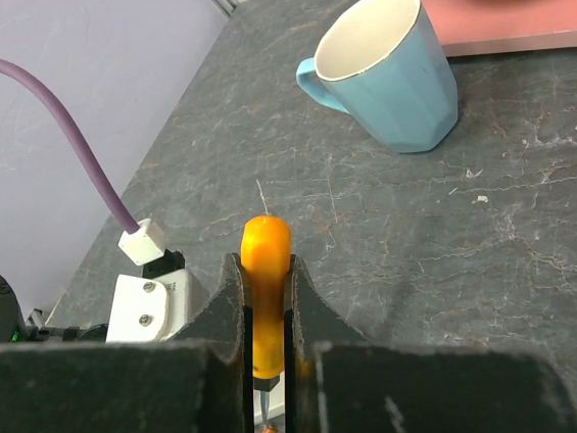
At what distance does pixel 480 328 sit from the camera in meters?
0.25

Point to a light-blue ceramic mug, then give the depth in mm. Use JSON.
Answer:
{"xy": [390, 67], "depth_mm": 258}

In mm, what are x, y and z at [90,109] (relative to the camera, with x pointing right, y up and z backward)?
(-363, 195, -715)

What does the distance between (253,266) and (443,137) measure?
26.6 cm

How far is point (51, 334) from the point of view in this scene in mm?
239

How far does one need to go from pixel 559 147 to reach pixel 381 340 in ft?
0.59

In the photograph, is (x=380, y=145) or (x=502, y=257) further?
(x=380, y=145)

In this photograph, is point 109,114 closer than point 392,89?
No

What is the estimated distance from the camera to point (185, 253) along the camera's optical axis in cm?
49.2

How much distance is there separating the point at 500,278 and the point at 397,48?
0.523 ft

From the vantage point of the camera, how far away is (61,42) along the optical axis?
0.67 meters

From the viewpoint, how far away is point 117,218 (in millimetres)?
204

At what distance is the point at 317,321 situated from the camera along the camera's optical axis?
0.09m

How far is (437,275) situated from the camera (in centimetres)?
28.3

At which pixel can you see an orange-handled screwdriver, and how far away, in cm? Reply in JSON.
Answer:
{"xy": [265, 242], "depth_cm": 11.9}

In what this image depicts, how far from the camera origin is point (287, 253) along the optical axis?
0.12 meters

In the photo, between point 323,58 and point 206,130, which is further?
point 206,130

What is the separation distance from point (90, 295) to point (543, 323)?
58.5cm

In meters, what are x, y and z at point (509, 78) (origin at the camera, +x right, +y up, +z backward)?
(0.177, 0.111, -0.323)
